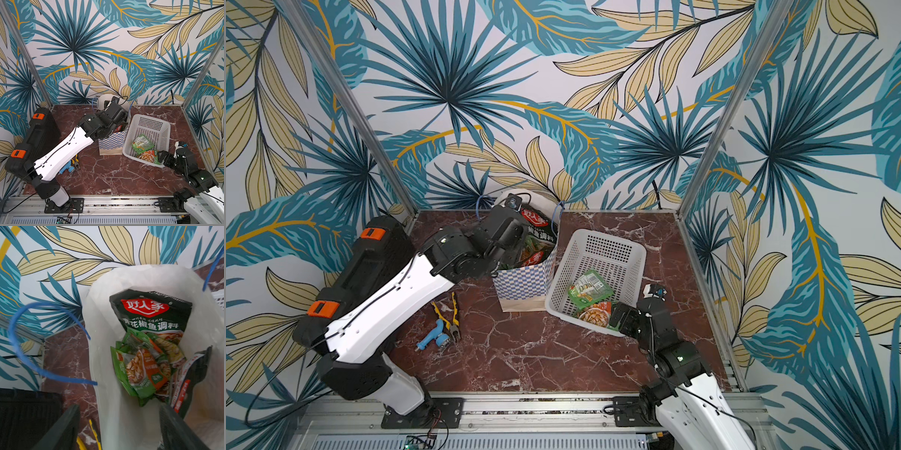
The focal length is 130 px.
- fingertips to the large dark green-black packet at (150, 312) along approach axis: 22.2 cm
- the large dark green-black packet at (150, 312) lateral position vs fingertips: right by 7.4 cm
